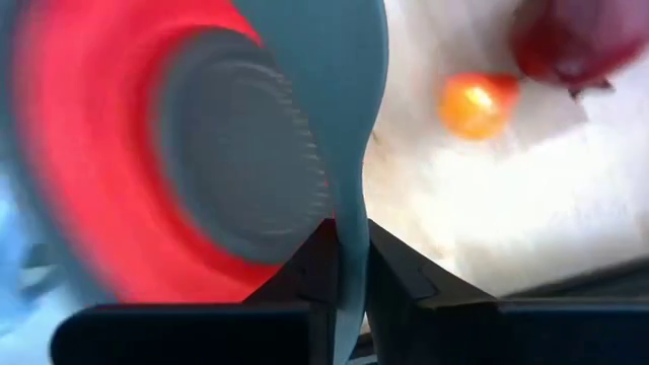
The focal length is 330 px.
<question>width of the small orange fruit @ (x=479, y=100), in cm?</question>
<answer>3.2</answer>
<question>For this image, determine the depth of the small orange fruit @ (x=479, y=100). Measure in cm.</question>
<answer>14.1</answer>
